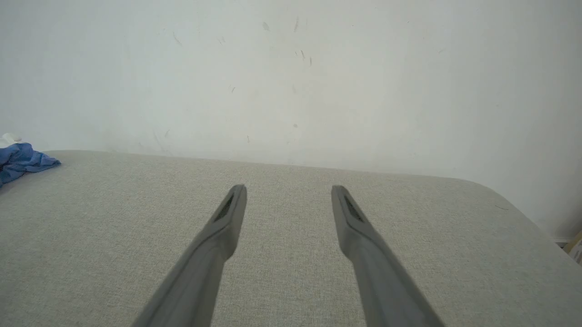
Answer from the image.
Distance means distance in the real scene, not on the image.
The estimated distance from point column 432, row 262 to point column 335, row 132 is 0.367 m.
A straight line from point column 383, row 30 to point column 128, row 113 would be 0.659 m long.
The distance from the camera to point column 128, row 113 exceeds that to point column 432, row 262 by 0.331 m.
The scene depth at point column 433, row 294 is 0.234 m.
